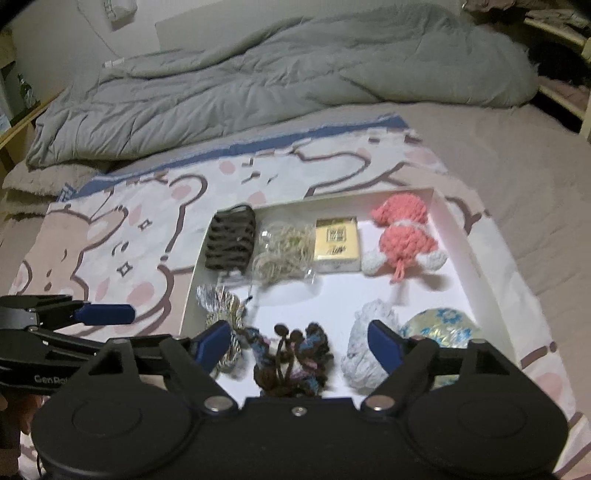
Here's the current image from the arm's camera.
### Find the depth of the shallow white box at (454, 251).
The camera sees the shallow white box at (454, 251) at a depth of 30.5 centimetres.

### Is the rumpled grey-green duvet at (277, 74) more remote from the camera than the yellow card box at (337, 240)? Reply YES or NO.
YES

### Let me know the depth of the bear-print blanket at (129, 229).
Looking through the camera, the bear-print blanket at (129, 229) is about 44.9 centimetres away.

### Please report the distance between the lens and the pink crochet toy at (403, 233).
The depth of the pink crochet toy at (403, 233) is 29.1 centimetres.

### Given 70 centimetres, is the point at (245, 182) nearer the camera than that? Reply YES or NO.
YES

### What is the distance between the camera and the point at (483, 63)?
Measured from the camera, the point at (483, 63) is 58.6 centimetres away.

